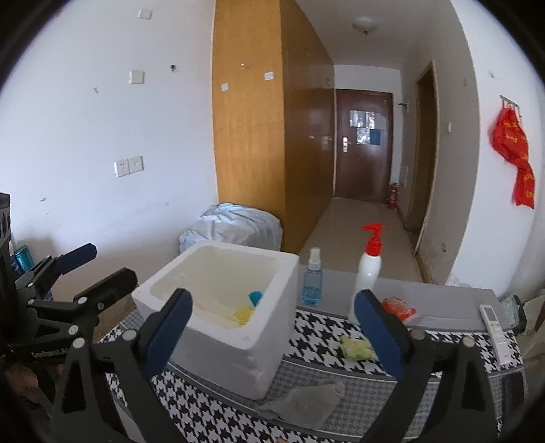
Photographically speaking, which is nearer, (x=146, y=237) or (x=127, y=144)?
(x=127, y=144)

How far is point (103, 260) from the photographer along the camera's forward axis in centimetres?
82.2

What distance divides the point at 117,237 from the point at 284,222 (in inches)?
44.47

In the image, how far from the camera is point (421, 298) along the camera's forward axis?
38.8cm

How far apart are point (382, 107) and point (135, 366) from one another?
3935 mm

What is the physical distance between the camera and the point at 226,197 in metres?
1.644

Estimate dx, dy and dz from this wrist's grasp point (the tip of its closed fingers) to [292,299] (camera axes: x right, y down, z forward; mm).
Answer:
(27, 61, 164)

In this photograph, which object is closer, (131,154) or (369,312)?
(369,312)

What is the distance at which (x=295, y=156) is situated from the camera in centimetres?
151.4

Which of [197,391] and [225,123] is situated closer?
[197,391]

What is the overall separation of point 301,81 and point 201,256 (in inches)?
67.67

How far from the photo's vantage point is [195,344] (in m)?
0.197

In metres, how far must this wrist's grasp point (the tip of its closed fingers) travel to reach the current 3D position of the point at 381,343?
0.074

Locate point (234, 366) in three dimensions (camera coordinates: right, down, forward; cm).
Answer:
(-4.2, 14.6, 19.0)

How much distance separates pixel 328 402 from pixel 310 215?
2.128m

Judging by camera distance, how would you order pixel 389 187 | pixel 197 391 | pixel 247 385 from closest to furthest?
pixel 247 385 → pixel 197 391 → pixel 389 187

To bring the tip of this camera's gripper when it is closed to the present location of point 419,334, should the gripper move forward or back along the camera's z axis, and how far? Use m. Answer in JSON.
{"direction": "back", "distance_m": 0.066}

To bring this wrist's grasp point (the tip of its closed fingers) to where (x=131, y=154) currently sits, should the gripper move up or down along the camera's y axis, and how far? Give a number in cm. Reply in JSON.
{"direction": "up", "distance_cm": 45.5}

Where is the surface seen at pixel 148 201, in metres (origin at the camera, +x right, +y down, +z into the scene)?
(-0.730, -0.178, 1.062)

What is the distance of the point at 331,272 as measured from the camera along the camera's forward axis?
20.43 inches

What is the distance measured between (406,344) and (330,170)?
3.449 metres

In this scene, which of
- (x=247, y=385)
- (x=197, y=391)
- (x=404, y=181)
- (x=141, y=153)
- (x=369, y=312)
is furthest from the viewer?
(x=404, y=181)

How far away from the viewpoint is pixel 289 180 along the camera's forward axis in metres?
1.480

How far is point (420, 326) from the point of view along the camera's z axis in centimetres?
31.9

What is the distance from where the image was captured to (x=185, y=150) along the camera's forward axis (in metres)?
1.242

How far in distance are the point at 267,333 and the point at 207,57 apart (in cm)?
178.8

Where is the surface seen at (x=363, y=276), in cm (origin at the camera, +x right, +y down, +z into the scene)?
(15.2, 7.4, 32.0)
